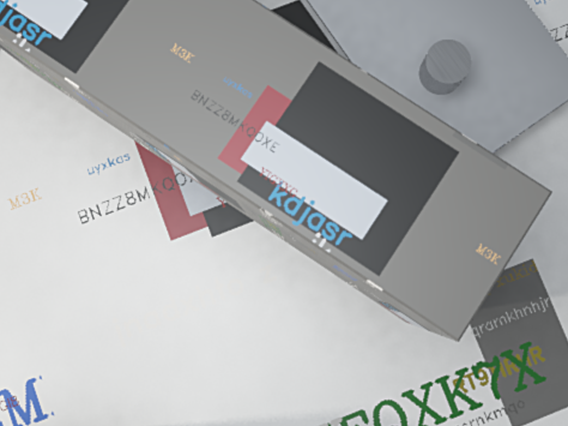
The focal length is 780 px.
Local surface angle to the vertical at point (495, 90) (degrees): 90
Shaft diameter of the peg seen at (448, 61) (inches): 0.9
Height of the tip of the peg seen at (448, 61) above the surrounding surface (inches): 0.9
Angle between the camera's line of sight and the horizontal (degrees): 85
